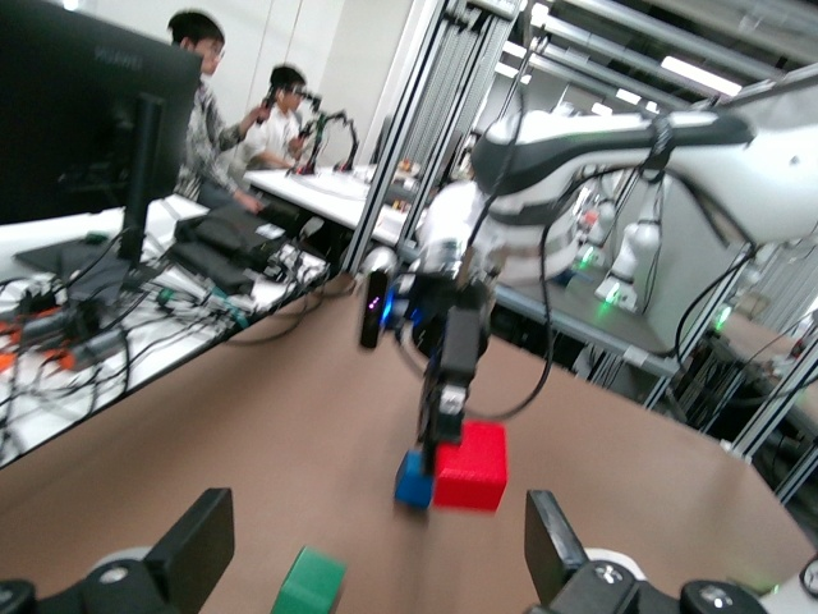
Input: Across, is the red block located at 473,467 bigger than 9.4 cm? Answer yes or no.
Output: No.
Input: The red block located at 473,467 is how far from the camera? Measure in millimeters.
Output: 448
